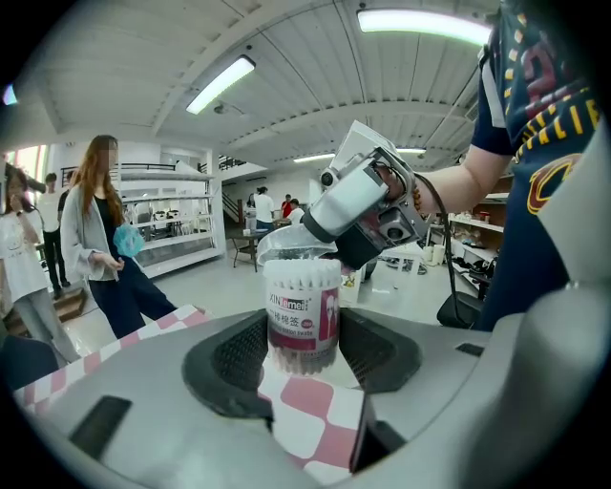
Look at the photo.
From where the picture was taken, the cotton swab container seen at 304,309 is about 0.08 metres away.
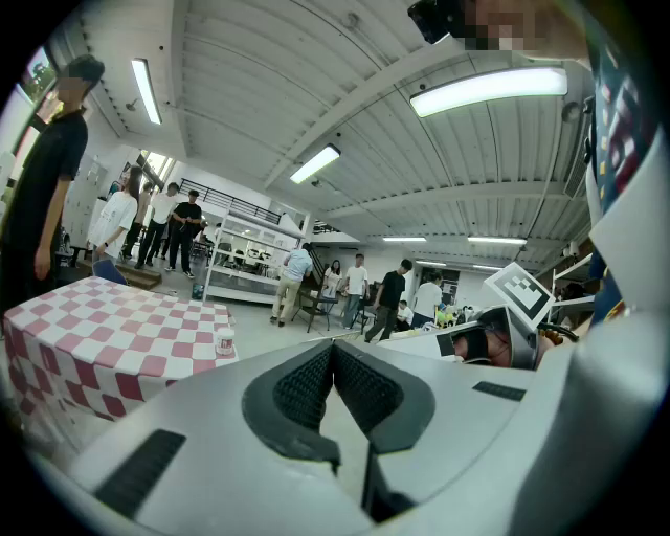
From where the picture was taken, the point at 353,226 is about 5.20 metres away.
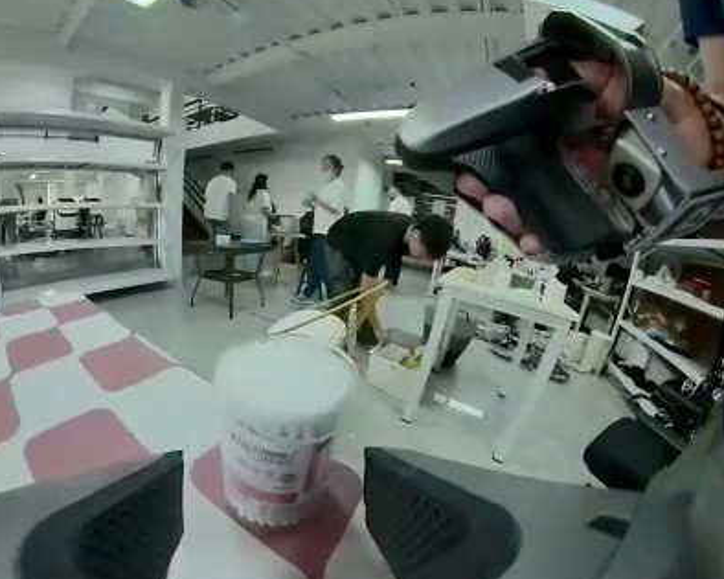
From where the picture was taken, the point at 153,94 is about 5.51 metres away.
